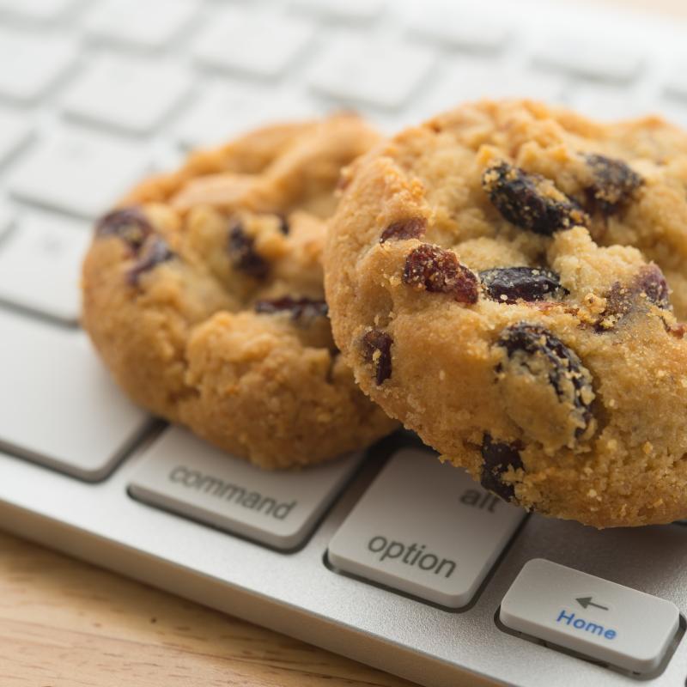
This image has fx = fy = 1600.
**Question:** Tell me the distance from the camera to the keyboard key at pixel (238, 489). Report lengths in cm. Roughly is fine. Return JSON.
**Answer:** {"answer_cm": 16}

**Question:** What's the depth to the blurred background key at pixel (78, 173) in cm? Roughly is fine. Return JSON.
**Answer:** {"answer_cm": 21}

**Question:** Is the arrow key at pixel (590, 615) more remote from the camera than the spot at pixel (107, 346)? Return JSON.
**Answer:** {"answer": false}

